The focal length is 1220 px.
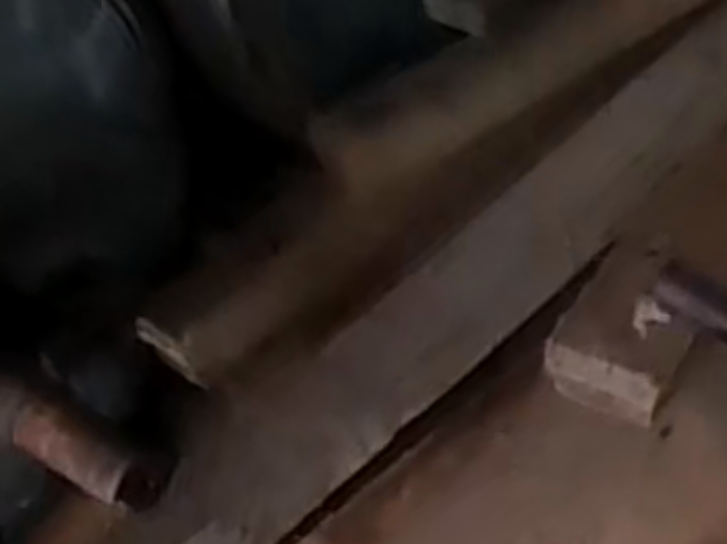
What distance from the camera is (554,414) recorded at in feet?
3.689

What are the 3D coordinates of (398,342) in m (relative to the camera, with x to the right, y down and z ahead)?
(0.030, 0.057, 0.991)

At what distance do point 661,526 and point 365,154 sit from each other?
1.344 feet

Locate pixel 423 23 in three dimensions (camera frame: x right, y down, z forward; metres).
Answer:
(0.054, -0.213, 1.075)

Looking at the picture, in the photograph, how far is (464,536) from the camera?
1.039 meters

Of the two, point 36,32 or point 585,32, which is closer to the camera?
point 36,32

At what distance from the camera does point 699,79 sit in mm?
1145

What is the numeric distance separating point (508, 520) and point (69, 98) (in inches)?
19.07

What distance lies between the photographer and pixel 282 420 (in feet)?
3.112

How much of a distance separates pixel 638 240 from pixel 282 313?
31.1 cm

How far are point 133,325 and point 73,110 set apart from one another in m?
0.170

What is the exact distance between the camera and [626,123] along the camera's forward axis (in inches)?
44.48

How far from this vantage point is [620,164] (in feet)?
3.606

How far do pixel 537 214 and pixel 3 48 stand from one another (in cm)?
42.9

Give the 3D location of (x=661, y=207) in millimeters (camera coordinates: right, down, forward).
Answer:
(263, -58, 1061)

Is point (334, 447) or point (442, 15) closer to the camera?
point (334, 447)

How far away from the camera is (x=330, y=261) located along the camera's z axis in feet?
3.565

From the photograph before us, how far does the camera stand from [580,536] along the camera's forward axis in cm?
102.2

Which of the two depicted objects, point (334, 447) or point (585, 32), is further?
point (585, 32)

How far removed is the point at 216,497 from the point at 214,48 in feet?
1.225

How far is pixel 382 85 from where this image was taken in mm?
1077
